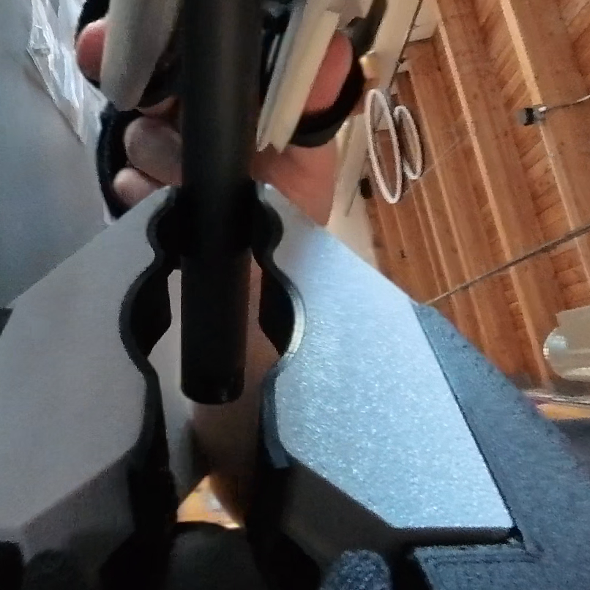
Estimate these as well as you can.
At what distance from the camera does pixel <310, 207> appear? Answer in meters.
Approximately 0.238 meters.
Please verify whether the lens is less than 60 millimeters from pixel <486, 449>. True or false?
False
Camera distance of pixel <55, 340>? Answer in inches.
About 3.4 inches from the camera.
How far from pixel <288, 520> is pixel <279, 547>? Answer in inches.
It's about 3.4 inches.
